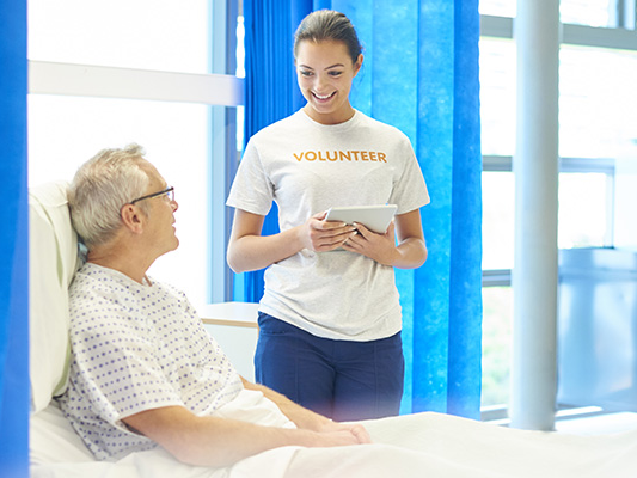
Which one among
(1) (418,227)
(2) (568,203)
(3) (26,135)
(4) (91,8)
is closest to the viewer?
(3) (26,135)

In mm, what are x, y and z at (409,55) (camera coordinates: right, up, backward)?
(332, 676, -3134)

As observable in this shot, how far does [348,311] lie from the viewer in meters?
1.91

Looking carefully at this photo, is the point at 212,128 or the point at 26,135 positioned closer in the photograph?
the point at 26,135

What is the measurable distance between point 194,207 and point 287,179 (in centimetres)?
140

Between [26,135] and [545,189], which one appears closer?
[26,135]

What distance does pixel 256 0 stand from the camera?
296 cm

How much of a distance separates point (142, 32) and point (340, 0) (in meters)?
0.74

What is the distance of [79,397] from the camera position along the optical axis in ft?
4.56

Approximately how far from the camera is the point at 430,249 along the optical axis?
3225mm

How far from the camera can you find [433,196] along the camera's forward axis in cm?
321

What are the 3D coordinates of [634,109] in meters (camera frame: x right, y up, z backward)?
(1.59, 0.65, -4.37)

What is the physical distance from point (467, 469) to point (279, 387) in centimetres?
66

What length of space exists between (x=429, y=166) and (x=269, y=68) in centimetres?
71

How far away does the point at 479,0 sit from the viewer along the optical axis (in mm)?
3610

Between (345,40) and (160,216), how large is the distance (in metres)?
0.65

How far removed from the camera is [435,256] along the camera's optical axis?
322cm

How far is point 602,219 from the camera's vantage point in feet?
14.3

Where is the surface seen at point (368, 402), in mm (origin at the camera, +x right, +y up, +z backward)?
(114, -374, -1941)

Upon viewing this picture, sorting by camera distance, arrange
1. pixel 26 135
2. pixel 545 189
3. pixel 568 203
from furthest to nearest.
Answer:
pixel 568 203, pixel 545 189, pixel 26 135

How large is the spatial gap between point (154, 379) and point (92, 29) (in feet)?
6.47

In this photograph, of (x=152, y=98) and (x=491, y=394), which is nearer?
(x=152, y=98)

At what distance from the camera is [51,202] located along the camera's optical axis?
56.2 inches
